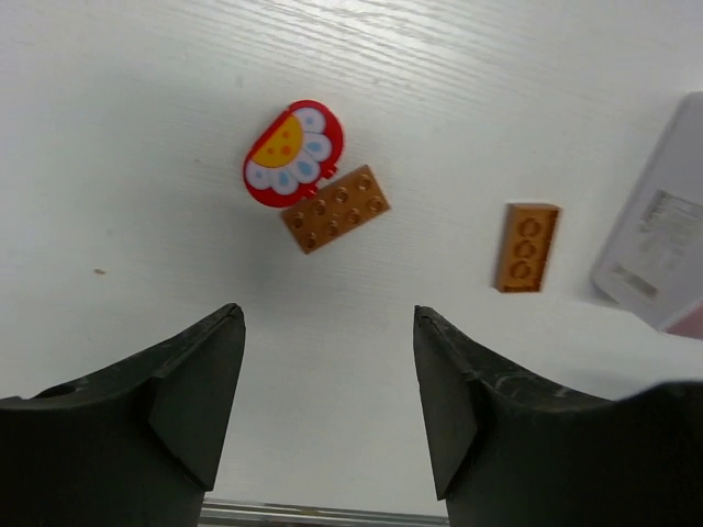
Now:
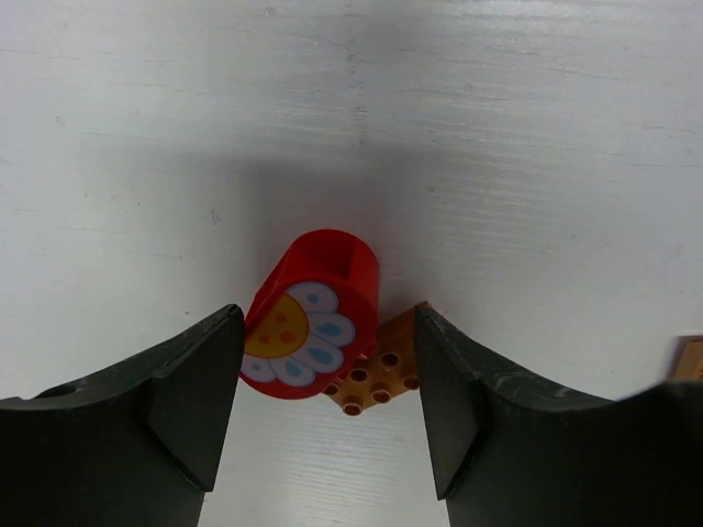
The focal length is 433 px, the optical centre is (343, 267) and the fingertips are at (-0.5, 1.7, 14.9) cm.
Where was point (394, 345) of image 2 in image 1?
[345, 186]
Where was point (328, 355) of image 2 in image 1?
[309, 167]
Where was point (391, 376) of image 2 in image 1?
[340, 211]
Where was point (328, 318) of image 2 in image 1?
[315, 137]
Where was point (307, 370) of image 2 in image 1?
[291, 181]
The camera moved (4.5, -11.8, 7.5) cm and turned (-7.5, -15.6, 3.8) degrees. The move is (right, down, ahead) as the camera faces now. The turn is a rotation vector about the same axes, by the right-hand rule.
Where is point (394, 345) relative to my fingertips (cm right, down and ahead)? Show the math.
Same point in image 1: (345, 186)
Lens distortion: small
Corrected for the turn = (345, 186) rotated by (7.5, 15.6, -3.8) degrees = (460, 117)
Shift in y = 117 - 345 = -228 px
Pixels from centre = 117 - 267 = -150 px
Depth = (focal length · move down - pixels from centre · move ahead) / shift = (433 · (-11.8) - (-150) · 7.5) / (-228) = (-5109.4 - (-1125)) / (-228) = -3984.4 / (-228) = 17.5 cm
Right of the camera = (x - centre x) · depth / focal length = (394 - 343) · 17.5 / 433 = 2.1 cm
Down from the camera = (y - centre y) · depth / focal length = (345 - 267) · 17.5 / 433 = 3.2 cm
From the fingertips = (right, down, depth) - fingertips = (2.1, 3.2, 17.5) - (-0.5, 1.7, 14.9) = (2.6, 1.5, 2.6) cm
Between the fingers? no
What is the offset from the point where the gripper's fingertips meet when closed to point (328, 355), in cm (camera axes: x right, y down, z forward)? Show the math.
Same point in image 1: (309, 167)
Lens distortion: small
Corrected for the turn = (309, 167) rotated by (7.5, 15.6, -3.8) degrees = (420, 101)
Shift in y = 101 - 355 = -254 px
Pixels from centre = 101 - 267 = -166 px
Depth = (focal length · move down - pixels from centre · move ahead) / shift = (433 · (-11.8) - (-166) · 7.5) / (-254) = (-5109.4 - (-1245)) / (-254) = -3864.4 / (-254) = 15.2 cm
Right of the camera = (x - centre x) · depth / focal length = (328 - 343) · 15.2 / 433 = -0.5 cm
Down from the camera = (y - centre y) · depth / focal length = (355 - 267) · 15.2 / 433 = 3.1 cm
From the fingertips = (right, down, depth) - fingertips = (-0.5, 3.1, 15.2) - (-0.5, 1.7, 14.9) = (0.0, 1.4, 0.3) cm
Between the fingers? maybe
